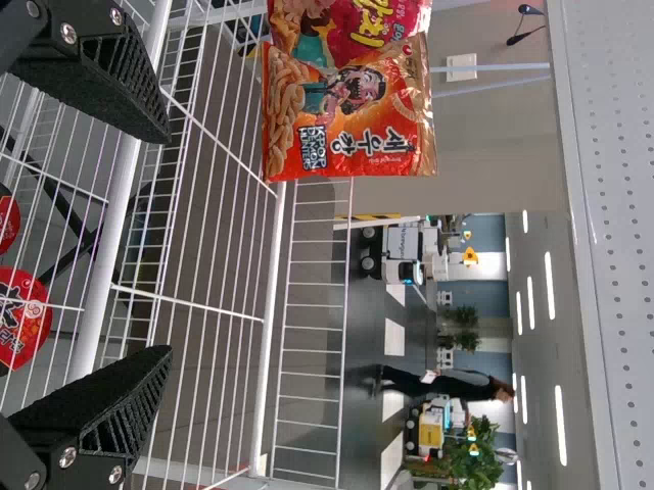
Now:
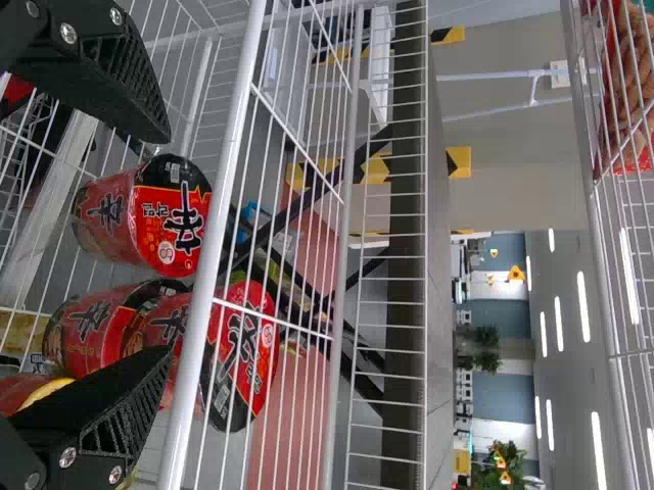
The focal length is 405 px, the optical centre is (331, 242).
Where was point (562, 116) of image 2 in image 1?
[537, 100]
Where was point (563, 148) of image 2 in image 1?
[538, 131]
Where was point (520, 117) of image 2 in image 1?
[497, 101]
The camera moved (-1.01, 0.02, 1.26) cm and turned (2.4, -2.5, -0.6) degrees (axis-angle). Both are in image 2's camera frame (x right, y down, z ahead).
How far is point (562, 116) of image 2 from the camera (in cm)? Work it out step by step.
Match in image 1: (537, 100)
Lens distortion: small
With the camera's turn undone = (537, 100) rotated by (-2.4, 2.5, 0.6) degrees = (558, 118)
Disparity in x = 558 − 562 = -4 px, too small to triangulate
Depth ≈ 145.7 cm
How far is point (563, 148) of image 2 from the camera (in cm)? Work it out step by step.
Match in image 1: (538, 131)
Lens distortion: small
With the camera's turn undone = (538, 131) rotated by (-2.4, 2.5, 0.6) degrees = (560, 149)
Disparity in x = 560 − 563 = -3 px, too small to triangulate
Depth ≈ 142.4 cm
